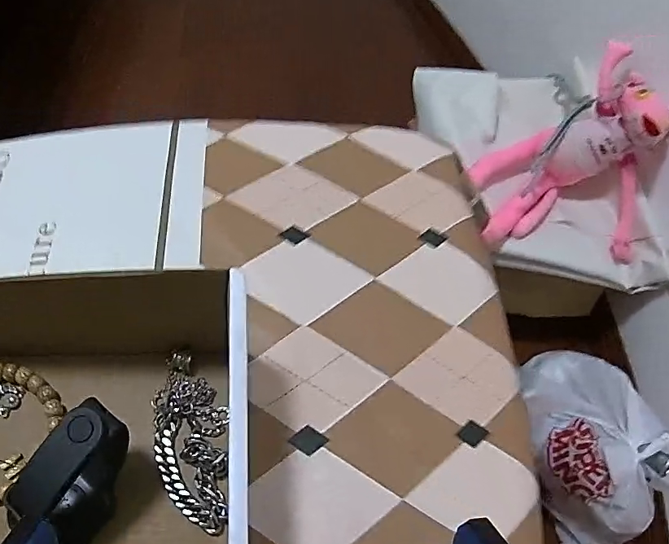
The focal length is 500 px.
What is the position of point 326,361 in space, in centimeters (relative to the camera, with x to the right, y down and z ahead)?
(-0.4, 4.4, 24.9)

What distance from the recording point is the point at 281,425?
0.742 feet

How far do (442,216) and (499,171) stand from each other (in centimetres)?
46.2

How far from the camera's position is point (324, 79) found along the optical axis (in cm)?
117.4

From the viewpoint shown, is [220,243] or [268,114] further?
[268,114]

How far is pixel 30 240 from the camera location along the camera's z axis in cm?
26.8

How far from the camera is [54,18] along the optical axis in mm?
1297

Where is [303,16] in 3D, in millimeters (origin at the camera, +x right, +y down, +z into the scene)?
(-62, -773, 1372)

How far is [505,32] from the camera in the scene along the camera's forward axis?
104.1 centimetres

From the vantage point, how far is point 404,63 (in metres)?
1.286

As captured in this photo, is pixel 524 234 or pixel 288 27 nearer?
pixel 524 234

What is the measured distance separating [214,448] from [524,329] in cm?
69.2

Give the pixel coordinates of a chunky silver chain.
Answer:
(188,452)

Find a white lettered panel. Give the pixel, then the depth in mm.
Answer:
(102, 195), 294 mm

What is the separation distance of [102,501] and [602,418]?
621mm

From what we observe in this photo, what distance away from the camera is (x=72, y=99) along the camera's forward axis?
1041 millimetres

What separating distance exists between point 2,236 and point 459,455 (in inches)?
11.67

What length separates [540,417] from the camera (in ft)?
2.038

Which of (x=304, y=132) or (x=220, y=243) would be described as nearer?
(x=220, y=243)
